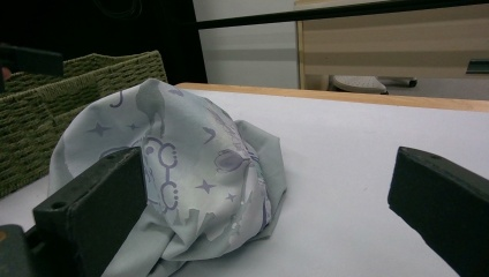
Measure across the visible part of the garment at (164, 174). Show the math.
Real span ~ 14.2 cm
Edges: (130, 87), (199, 260)
Apparent span = sqrt((199 - 130)**2 + (260 - 87)**2) = 186 px
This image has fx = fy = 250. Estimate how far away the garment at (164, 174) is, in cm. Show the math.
Depth = focal length * real span / apparent span = 250 * 14.2 / 186 = 19.1 cm
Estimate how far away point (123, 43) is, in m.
1.526
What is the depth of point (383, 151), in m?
0.306
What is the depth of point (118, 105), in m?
0.185
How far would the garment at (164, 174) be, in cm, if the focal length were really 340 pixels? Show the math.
Depth = focal length * real span / apparent span = 340 * 14.2 / 186 = 26.0 cm
